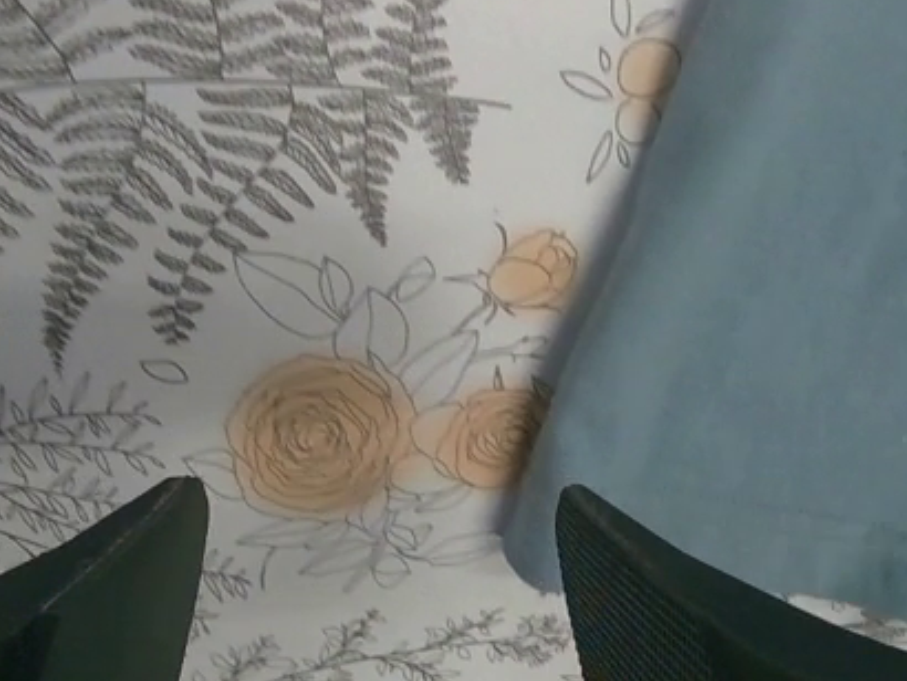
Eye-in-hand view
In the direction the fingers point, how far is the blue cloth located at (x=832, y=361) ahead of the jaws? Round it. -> 0.06 meters
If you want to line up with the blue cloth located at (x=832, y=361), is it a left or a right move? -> right
